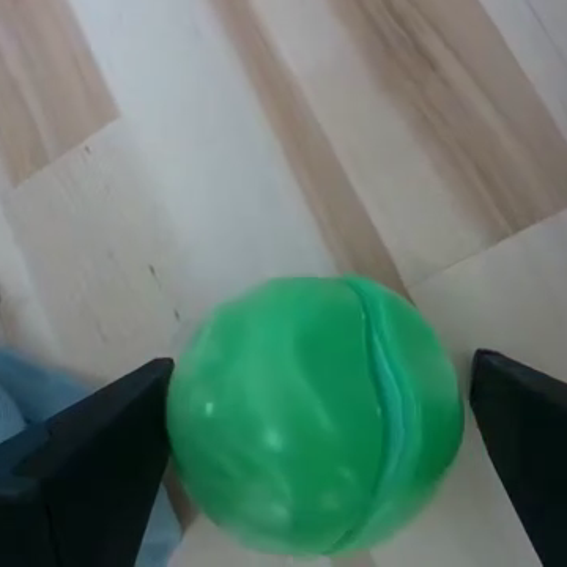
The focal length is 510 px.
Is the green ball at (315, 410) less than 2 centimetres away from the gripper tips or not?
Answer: No
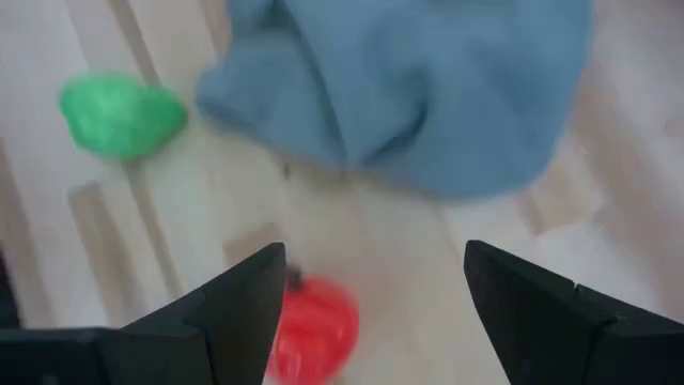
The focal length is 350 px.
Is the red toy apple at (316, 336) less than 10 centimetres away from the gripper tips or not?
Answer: Yes
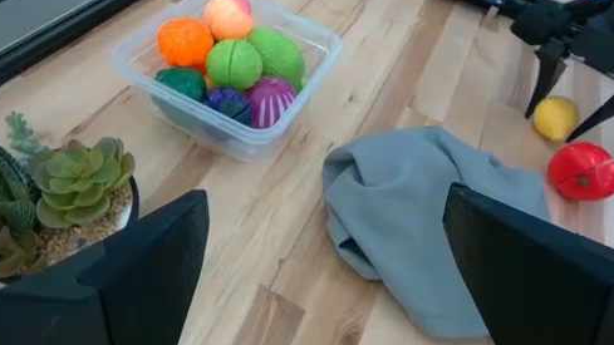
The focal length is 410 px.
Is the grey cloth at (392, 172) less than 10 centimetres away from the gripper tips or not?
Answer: No
